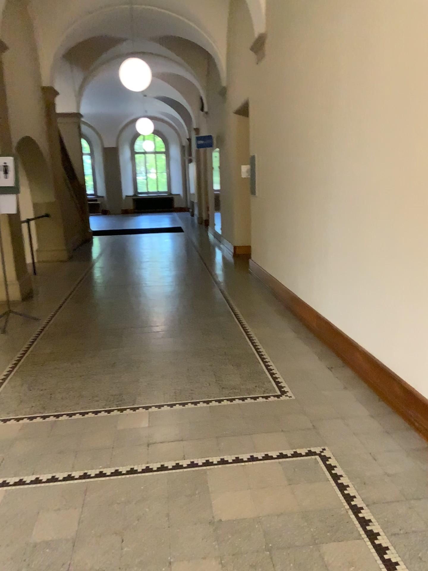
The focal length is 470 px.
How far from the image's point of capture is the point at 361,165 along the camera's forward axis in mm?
3432

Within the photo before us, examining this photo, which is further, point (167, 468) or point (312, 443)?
point (312, 443)

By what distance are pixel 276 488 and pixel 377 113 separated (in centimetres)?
240

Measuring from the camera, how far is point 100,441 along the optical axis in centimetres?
278

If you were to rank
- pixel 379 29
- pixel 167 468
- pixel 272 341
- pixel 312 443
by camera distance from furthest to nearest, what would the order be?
1. pixel 272 341
2. pixel 379 29
3. pixel 312 443
4. pixel 167 468

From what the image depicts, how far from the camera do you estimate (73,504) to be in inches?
88.6

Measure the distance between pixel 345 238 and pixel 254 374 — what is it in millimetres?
1304

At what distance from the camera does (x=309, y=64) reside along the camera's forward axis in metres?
4.44

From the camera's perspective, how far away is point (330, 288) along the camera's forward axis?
4230mm

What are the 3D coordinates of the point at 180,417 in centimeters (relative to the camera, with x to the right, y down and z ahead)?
(-21, 88, 304)

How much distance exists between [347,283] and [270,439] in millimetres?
1586

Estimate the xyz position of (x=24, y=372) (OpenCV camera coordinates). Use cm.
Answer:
(-153, 75, 384)

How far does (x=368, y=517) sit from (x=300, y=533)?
316 millimetres

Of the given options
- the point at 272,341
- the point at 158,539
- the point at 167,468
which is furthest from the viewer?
the point at 272,341

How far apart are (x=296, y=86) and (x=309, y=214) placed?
1.35 metres

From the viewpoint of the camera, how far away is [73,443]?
277 cm

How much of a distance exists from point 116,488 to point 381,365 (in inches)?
75.7

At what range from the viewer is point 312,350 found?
13.7ft

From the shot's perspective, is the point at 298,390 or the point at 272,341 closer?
the point at 298,390

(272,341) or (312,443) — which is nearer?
(312,443)

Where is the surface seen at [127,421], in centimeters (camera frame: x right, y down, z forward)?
(-54, 90, 301)

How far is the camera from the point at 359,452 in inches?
101

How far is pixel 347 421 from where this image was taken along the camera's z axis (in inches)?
114
